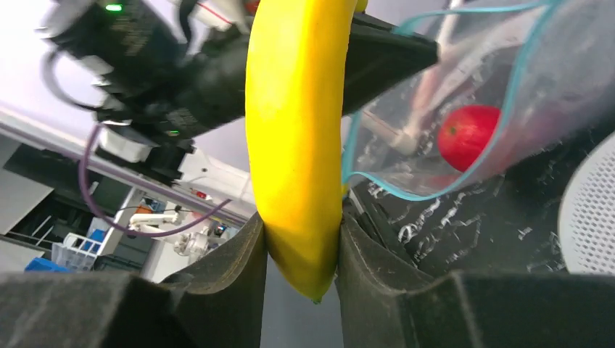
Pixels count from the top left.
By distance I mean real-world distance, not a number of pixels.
**Question:** Pixel (395, 267) from pixel (62, 112), distance?
**Answer:** Taking depth into account, pixel (395, 267) and pixel (62, 112) are 0.773 metres apart.

**Question:** How far back from the lens is pixel (111, 46)?
**Answer:** Along the camera's viewing axis, pixel (111, 46) is 0.179 metres out.

**Question:** Tell me the distance from the viewpoint to pixel (302, 246).
**Answer:** From the lens, pixel (302, 246) is about 0.126 metres away.

**Question:** Depth reading at pixel (182, 40)?
**Answer:** Pixel (182, 40) appears at a camera distance of 0.208 metres.

**Question:** Measure how far pixel (212, 125) and pixel (152, 48) are from each other.
**Answer:** The direct distance between pixel (212, 125) and pixel (152, 48) works out to 0.061 metres.

**Question:** What's the depth of pixel (212, 125) in this frame?
**Answer:** The image puts pixel (212, 125) at a depth of 0.229 metres.

**Question:** How long would a straight line from pixel (182, 40) to pixel (302, 246) be?
**Answer:** Pixel (182, 40) and pixel (302, 246) are 0.166 metres apart.

**Question:** Given 0.3 metres, is pixel (62, 112) nearer the camera than that? Answer yes or no.
**Answer:** No

